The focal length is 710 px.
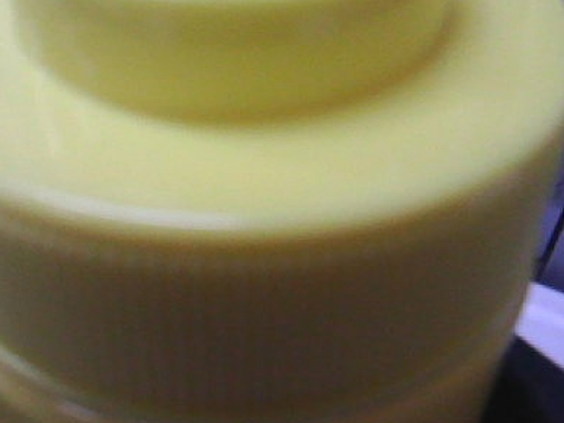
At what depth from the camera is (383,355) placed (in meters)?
0.06

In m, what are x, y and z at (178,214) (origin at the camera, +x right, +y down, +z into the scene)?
(-0.007, 0.000, 0.048)

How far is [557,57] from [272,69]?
0.03 meters

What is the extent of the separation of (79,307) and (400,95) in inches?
1.15

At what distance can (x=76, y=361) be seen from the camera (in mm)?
57

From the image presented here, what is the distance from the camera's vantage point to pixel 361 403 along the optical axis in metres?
0.06

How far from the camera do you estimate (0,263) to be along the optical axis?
0.05 metres

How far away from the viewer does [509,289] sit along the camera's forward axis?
0.233 ft

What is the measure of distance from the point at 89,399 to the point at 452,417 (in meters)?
0.04

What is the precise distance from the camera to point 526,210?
0.06m

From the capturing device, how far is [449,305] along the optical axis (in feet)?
0.20

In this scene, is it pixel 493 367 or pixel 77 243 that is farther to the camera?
pixel 493 367

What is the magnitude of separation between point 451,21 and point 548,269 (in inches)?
13.64

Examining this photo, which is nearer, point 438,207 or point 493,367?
point 438,207

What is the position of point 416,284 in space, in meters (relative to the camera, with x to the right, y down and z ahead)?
(0.010, 0.005, 0.056)

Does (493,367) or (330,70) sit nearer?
(330,70)

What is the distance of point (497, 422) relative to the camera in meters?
0.08

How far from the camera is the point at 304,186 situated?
5.0 centimetres

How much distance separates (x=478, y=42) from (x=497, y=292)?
0.074ft

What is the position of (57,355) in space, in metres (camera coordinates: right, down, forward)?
(-0.018, 0.011, 0.057)
